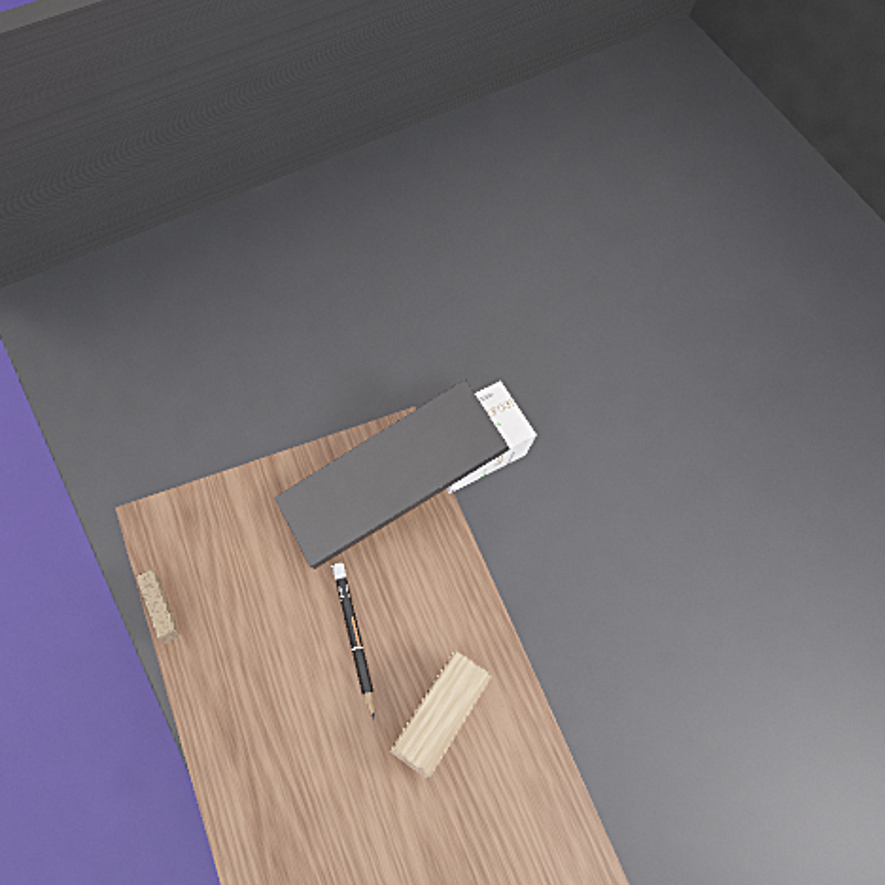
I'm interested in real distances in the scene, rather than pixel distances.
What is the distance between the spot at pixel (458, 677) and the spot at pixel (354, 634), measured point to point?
9.2 cm
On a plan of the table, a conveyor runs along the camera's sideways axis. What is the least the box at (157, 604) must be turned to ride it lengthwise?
63°
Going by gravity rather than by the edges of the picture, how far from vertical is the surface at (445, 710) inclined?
90°
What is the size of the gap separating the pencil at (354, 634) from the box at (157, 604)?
12.8 cm
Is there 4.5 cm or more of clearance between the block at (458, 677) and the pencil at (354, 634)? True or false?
False
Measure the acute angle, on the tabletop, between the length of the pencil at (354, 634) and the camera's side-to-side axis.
74°
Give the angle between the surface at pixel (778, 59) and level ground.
90°
